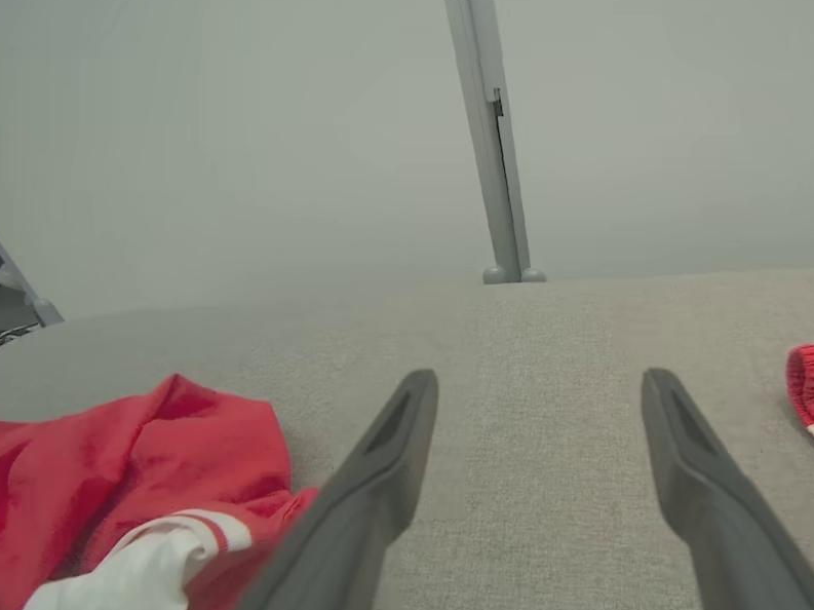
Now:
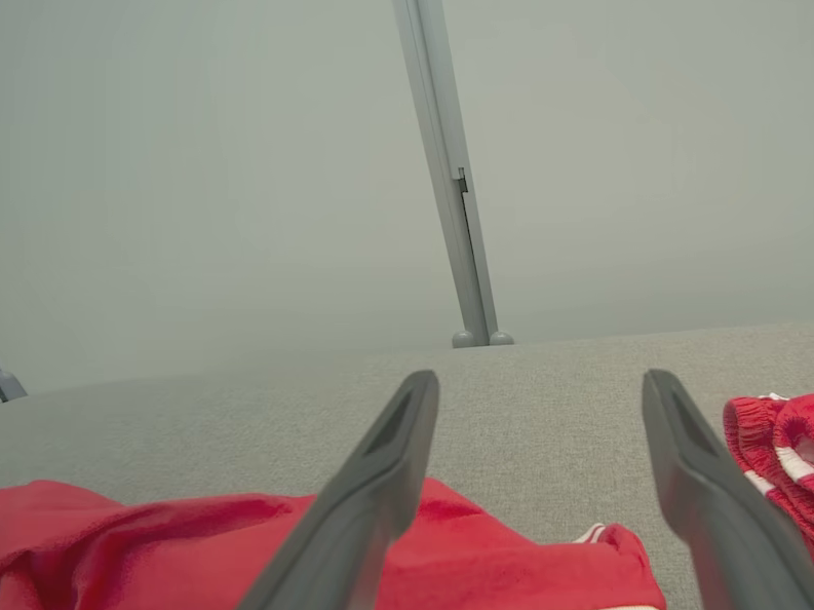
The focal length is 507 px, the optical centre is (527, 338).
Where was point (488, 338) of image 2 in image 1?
[520, 274]
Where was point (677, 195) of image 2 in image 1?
[731, 123]
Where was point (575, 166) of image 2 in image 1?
[620, 88]
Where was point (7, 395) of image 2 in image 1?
[45, 321]
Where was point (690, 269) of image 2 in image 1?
[738, 206]
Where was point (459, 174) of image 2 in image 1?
[494, 95]
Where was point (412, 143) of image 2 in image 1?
[443, 60]
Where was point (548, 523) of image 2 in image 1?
[593, 469]
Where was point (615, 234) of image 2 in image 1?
[660, 165]
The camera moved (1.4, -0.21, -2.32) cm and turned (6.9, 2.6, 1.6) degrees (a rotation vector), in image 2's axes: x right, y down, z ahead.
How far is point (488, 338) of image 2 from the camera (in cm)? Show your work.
Match in image 1: (520, 274)
Lens distortion: small
With the camera's turn undone = (520, 274) rotated by (-6.9, -2.6, -1.6) degrees = (496, 336)
Shift in x = 496 - 488 = 8 px, too small to triangulate
Depth by eye ≈ 86.5 cm
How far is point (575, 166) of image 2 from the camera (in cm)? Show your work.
Match in image 1: (620, 88)
Lens distortion: small
With the camera's turn undone = (620, 88) rotated by (-6.9, -2.6, -1.6) degrees = (587, 159)
Shift in x = 587 - 575 = 12 px
Pixels from centre = 587 - 527 = 60 px
Depth = (focal length · move right - pixels from centre · move ahead) / shift = (507 · 1.4 - 60 · (-2.32)) / 12 = (709.8 - (-139.2)) / 12 = 849 / 12 = 70.8 cm
